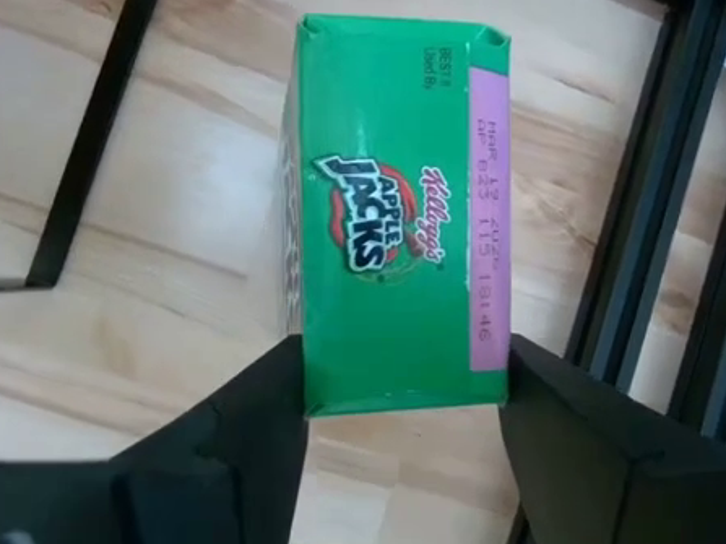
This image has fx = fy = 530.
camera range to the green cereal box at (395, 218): 3.5 inches
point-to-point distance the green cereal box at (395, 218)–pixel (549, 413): 1.5 inches
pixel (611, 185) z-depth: 9.2 inches
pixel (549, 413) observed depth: 3.1 inches
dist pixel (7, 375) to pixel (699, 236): 11.4 inches
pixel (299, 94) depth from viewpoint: 3.5 inches
